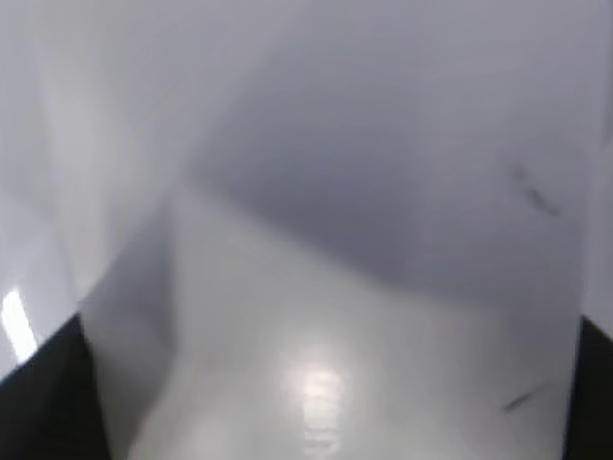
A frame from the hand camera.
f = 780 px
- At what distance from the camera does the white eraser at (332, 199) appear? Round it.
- Approximately 0.09 m
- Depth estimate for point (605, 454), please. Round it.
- Approximately 0.09 m
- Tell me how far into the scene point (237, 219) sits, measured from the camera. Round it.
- Approximately 0.09 m
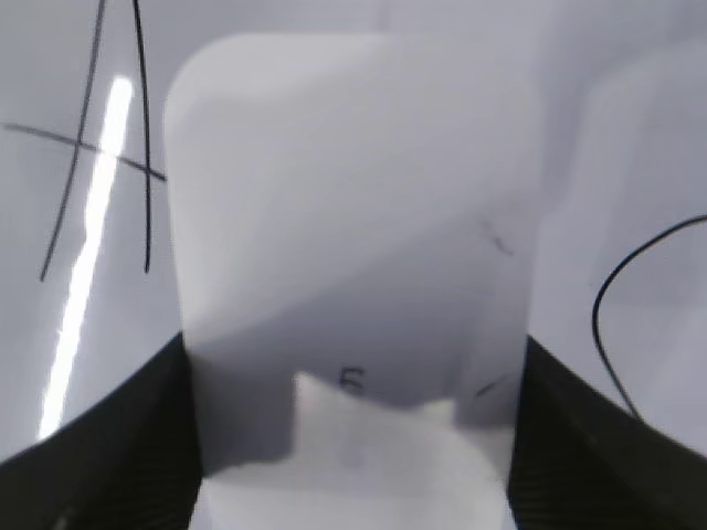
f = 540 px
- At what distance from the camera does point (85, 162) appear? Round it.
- Approximately 0.24 m
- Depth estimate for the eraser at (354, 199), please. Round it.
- Approximately 0.09 m
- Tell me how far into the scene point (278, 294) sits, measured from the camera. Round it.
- Approximately 0.09 m
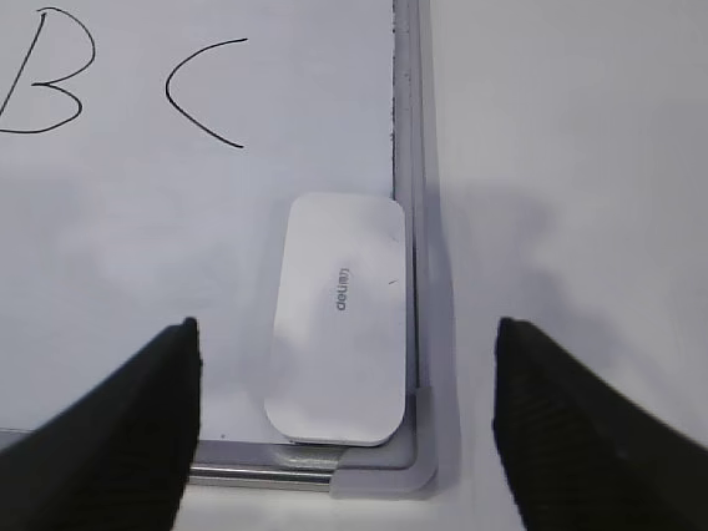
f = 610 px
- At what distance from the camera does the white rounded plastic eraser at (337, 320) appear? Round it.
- Approximately 0.29 m
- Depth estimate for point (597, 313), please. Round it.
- Approximately 0.34 m
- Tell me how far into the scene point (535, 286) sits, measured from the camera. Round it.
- Approximately 0.35 m
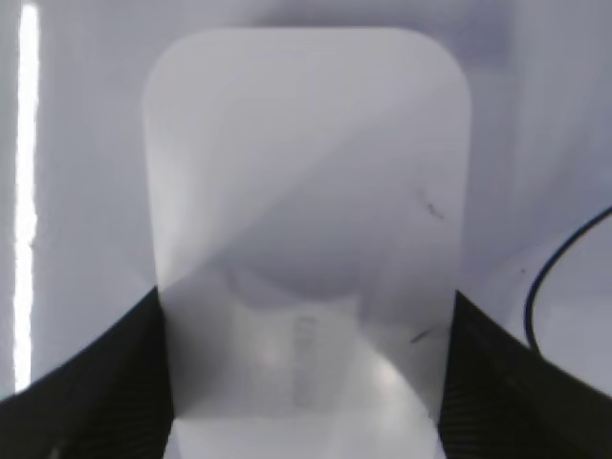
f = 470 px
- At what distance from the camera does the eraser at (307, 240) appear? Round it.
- Approximately 0.09 m
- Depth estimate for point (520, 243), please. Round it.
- Approximately 0.11 m
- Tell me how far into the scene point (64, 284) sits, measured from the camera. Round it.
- Approximately 0.12 m
